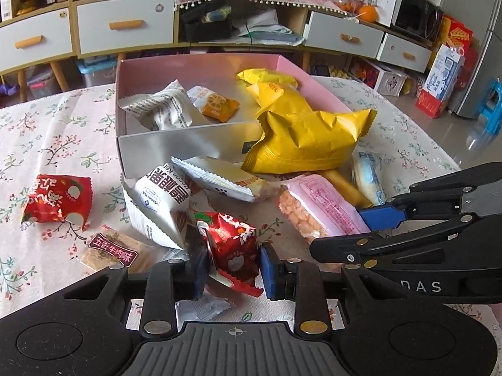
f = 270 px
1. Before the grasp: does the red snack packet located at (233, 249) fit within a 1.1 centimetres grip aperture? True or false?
false
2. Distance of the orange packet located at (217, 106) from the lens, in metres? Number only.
0.302
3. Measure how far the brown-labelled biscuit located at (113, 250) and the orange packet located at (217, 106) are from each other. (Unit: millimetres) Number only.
207
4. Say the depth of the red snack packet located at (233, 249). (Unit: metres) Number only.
0.136
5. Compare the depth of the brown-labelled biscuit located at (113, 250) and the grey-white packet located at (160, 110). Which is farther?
grey-white packet
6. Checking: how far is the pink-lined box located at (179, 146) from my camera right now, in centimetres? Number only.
21.6
